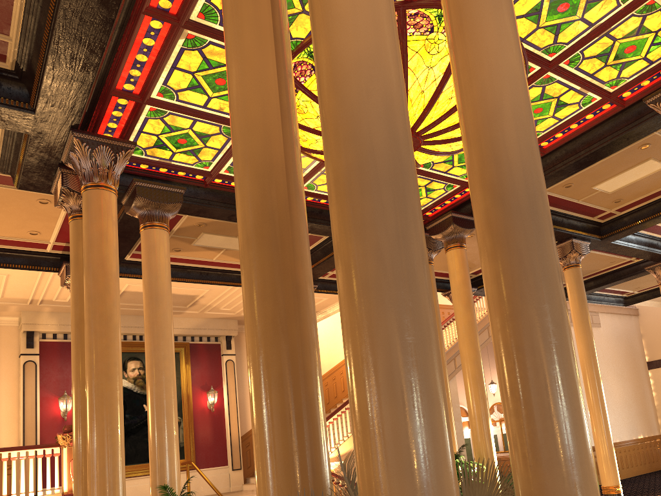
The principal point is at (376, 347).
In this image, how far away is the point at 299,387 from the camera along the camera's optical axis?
2.55 m

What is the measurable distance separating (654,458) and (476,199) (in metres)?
22.6

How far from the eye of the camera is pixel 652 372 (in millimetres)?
23103

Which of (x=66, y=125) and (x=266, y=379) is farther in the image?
(x=66, y=125)

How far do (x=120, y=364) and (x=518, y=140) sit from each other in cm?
487

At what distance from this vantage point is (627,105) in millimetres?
7277

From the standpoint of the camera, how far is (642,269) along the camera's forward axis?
14911 mm

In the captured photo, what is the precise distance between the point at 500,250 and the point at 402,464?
1161mm

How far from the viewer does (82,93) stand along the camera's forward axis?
17.8 ft

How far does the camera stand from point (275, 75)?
2844 mm

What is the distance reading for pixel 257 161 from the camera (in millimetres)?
2732

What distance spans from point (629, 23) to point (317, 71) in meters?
5.16

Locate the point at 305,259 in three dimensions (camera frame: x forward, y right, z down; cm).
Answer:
(274, -35, -43)

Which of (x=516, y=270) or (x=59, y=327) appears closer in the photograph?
(x=516, y=270)

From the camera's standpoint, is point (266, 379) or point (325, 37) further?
point (266, 379)

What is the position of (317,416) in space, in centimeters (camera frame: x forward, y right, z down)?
(258, -26, 31)

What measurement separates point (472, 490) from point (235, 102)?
2.29 metres

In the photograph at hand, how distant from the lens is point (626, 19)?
18.9 feet

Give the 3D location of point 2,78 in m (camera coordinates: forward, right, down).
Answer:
(5.45, -3.64, -2.61)

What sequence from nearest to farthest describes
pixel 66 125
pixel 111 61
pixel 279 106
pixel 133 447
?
pixel 279 106 → pixel 111 61 → pixel 66 125 → pixel 133 447

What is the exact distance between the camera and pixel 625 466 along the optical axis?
20713 millimetres

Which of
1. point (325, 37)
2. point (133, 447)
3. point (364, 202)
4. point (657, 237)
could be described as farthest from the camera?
point (133, 447)

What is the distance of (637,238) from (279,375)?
481 inches
